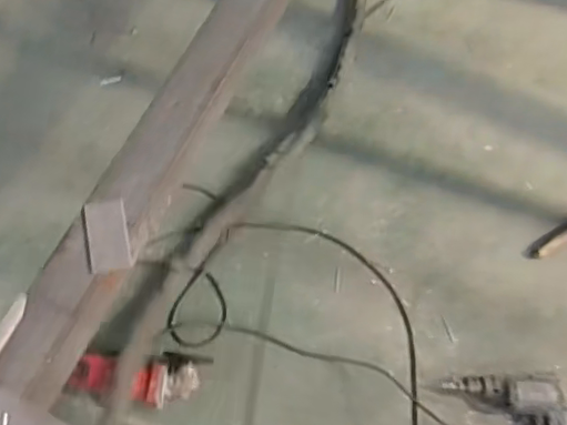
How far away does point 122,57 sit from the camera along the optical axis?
143.4 cm

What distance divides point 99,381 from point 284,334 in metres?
0.335

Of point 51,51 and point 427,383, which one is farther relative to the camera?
point 51,51

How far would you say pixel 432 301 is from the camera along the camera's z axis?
1.290m

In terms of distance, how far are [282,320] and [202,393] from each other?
0.631 feet

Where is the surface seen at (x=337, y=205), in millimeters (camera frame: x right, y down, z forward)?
(108, -14, 1351)

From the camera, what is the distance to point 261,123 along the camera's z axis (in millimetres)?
1441

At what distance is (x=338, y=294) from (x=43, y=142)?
682mm

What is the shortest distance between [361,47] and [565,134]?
18.95 inches

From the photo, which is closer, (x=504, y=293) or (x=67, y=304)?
(x=67, y=304)

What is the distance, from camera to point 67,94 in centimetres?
141.0

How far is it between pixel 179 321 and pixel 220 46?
54.2cm

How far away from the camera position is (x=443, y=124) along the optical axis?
1448mm

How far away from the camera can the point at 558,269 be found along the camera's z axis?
1.323 meters

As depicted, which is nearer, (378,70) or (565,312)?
(565,312)

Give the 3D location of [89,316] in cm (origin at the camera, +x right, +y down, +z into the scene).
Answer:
(-24.0, 12.8, 81.7)

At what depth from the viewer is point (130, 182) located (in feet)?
2.865

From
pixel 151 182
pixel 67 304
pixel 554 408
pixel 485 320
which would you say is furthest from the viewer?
pixel 485 320

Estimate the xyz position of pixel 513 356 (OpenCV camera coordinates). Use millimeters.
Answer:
(426, 268, 1280)

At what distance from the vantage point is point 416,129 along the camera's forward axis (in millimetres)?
1437

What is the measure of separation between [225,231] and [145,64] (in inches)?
16.43

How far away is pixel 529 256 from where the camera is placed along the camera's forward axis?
134.1 cm

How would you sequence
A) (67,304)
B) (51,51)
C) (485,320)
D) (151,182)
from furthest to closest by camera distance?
(51,51) → (485,320) → (151,182) → (67,304)
